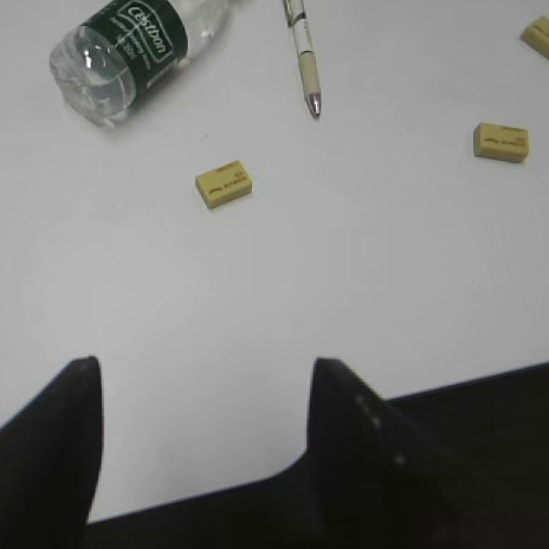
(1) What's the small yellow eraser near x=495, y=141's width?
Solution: 0.023 meters
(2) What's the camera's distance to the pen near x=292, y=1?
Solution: 0.452 meters
